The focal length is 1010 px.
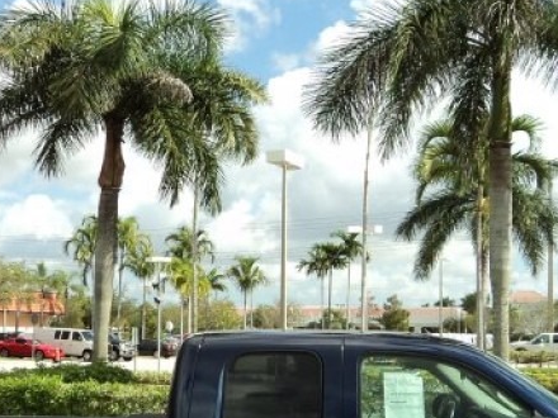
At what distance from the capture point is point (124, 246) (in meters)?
73.3

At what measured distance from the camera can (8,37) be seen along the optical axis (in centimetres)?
1907

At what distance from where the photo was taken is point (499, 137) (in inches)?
669

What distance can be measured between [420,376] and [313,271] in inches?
2615

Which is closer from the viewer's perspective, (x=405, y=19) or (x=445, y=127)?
(x=405, y=19)

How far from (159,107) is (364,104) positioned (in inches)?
195

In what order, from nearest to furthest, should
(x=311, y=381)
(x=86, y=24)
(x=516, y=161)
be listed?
(x=311, y=381)
(x=86, y=24)
(x=516, y=161)

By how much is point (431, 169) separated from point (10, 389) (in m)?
19.8

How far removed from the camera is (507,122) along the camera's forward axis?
1699 centimetres

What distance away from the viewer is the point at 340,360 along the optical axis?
15.4 feet

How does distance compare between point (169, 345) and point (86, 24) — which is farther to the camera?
point (169, 345)

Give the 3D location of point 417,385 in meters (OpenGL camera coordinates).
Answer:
(0.65, -0.83, -4.71)

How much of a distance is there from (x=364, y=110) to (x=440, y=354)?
1254 cm

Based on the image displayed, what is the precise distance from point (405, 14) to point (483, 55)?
4.93 feet

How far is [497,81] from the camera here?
1680cm

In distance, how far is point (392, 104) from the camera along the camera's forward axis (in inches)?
667

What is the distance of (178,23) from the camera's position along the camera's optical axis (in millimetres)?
20306

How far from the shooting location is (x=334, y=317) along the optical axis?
2999 inches

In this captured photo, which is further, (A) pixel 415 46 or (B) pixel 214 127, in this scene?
(B) pixel 214 127

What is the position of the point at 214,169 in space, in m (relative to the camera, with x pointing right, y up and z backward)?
(-1.31, 0.81, -20.79)

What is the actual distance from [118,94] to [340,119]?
495 cm

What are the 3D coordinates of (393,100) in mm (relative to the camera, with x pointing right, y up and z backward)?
(1890, 1776, -16849)

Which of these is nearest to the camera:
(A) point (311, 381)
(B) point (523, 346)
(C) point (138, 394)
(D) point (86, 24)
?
(A) point (311, 381)
